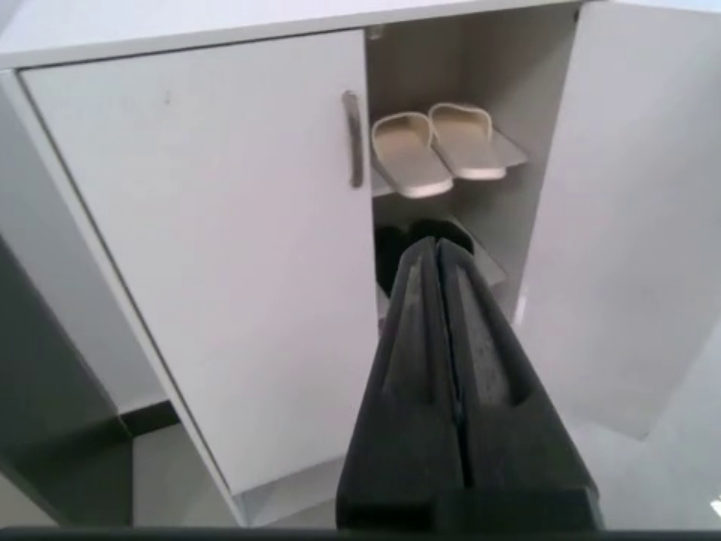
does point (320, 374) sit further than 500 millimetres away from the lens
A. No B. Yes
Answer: B
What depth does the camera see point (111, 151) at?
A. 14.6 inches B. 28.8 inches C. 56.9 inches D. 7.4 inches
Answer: A
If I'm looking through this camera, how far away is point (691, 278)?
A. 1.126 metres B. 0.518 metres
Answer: B
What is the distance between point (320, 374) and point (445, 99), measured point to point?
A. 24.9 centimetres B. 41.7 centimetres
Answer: B
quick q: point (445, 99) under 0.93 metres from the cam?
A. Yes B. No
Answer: A
